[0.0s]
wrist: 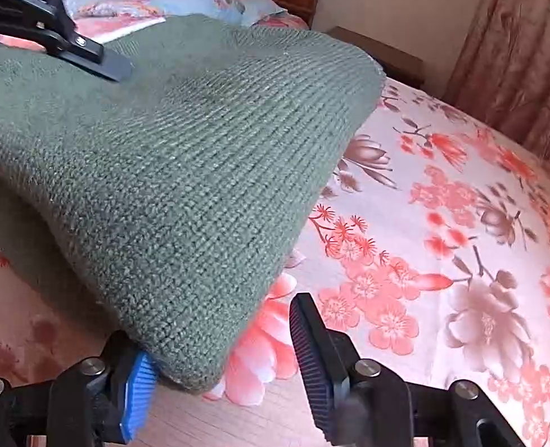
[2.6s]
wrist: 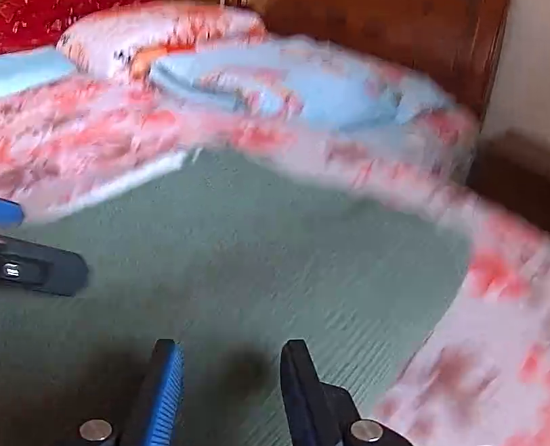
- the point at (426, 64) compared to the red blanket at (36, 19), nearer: The point at (426, 64).
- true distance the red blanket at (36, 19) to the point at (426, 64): 211.6 centimetres.
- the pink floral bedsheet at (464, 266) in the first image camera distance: 20.9 centimetres.
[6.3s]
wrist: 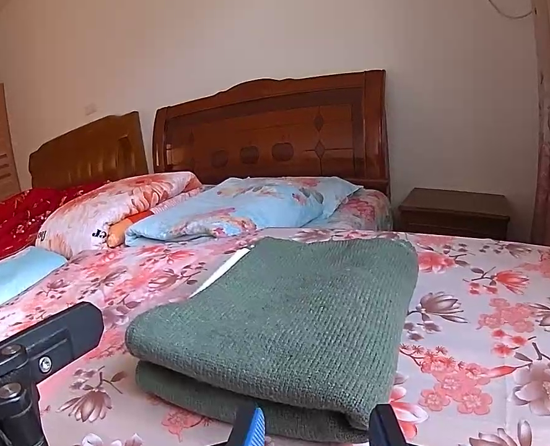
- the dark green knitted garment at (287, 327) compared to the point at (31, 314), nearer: The dark green knitted garment at (287, 327).
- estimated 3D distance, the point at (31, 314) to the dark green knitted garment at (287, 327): 51.5 centimetres.
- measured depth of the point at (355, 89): 177.8 centimetres.
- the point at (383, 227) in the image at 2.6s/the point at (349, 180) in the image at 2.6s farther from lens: The point at (349, 180) in the image at 2.6s.
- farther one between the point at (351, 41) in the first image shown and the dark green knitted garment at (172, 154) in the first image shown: The point at (351, 41) in the first image shown.
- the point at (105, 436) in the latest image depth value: 26.5 centimetres.
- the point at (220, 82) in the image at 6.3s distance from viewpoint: 219.7 centimetres.
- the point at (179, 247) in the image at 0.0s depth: 9.6 centimetres.
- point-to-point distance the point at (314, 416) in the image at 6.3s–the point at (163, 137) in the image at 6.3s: 242.5 centimetres.
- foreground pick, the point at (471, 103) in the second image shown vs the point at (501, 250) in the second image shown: The point at (501, 250) in the second image shown.
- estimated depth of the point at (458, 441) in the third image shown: 20.8 centimetres.
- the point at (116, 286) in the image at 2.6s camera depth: 17.0 centimetres.
